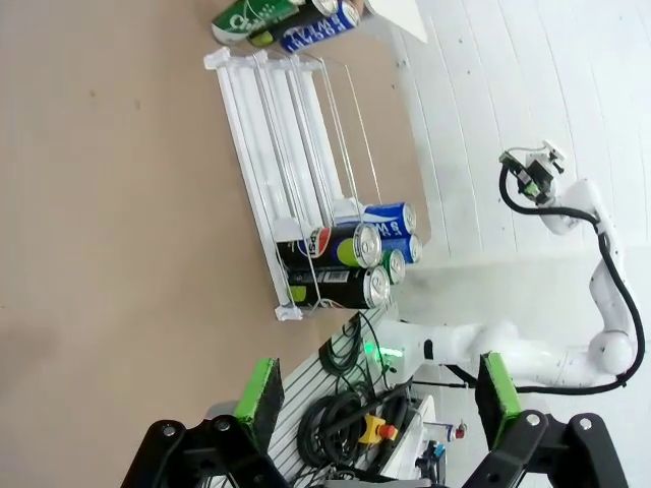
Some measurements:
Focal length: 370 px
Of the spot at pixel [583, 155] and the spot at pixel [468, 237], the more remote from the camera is the spot at pixel [468, 237].
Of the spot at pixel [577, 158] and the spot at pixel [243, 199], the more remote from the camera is the spot at pixel [577, 158].
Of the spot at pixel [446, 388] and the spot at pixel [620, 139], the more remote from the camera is the spot at pixel [446, 388].
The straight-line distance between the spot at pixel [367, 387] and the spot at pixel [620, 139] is 1.69 metres.
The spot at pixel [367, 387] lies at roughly 0.98 metres from the camera.
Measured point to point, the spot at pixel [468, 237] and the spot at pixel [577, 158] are 0.75 metres apart.
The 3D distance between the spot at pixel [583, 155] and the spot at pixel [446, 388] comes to 1.58 metres.
